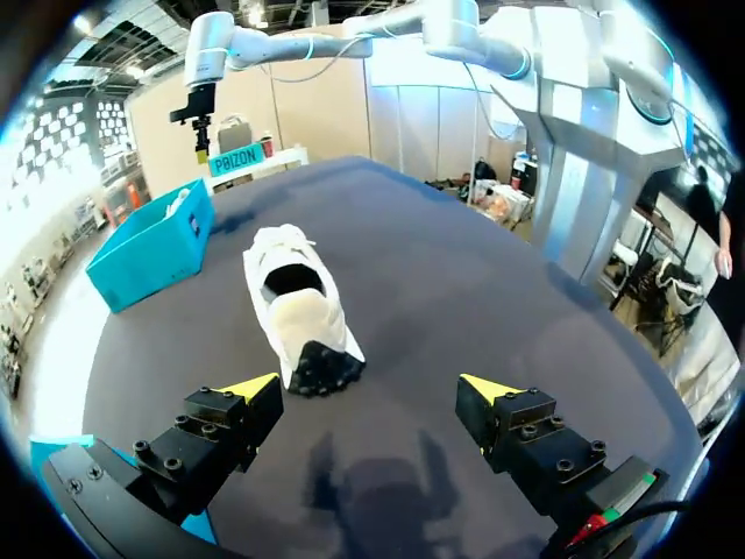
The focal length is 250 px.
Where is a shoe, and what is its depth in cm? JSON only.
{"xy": [293, 331], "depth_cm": 19.0}
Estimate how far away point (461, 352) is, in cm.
27.1
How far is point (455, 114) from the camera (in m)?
2.07
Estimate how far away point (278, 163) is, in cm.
153.4
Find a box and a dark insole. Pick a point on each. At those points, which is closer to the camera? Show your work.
Box: at (164, 245), depth ≈ 35.5 cm
Dark insole: at (291, 278), depth ≈ 25.7 cm
Compare the depths: 25.7 < 35.5
Closer to the camera: dark insole
